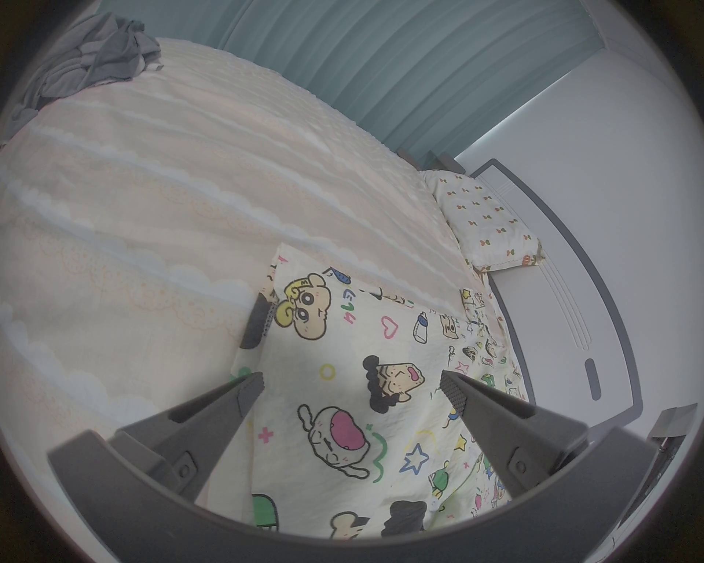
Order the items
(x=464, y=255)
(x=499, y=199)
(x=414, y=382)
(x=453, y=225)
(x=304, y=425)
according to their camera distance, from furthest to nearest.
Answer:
(x=499, y=199) → (x=453, y=225) → (x=464, y=255) → (x=414, y=382) → (x=304, y=425)

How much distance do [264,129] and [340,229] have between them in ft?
0.65

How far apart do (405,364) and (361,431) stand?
0.07m

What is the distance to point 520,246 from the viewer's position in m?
0.60

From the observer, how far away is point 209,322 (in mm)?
84

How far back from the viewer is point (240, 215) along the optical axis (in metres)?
0.13

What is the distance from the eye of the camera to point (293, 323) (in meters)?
0.11

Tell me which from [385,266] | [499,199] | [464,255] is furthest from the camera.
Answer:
[499,199]

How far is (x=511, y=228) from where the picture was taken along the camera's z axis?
63.2 cm

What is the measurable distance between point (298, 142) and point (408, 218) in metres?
0.26

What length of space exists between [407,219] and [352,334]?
0.32 m

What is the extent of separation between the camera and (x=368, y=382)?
0.13 metres

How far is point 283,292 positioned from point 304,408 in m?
0.07

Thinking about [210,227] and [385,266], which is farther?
[385,266]

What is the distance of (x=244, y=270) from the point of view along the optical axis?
0.362 ft

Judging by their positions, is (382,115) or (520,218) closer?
(520,218)

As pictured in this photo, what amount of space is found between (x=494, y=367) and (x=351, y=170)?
1.585ft

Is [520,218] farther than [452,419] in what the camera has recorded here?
Yes

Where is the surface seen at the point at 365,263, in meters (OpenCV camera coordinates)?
(0.016, -0.019, 0.201)

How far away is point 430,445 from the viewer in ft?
0.42

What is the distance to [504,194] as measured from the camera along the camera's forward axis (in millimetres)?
803

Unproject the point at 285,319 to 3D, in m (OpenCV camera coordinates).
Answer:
(-0.039, 0.022, 0.110)

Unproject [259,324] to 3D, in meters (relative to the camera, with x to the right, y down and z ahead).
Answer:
(-0.051, 0.024, 0.100)
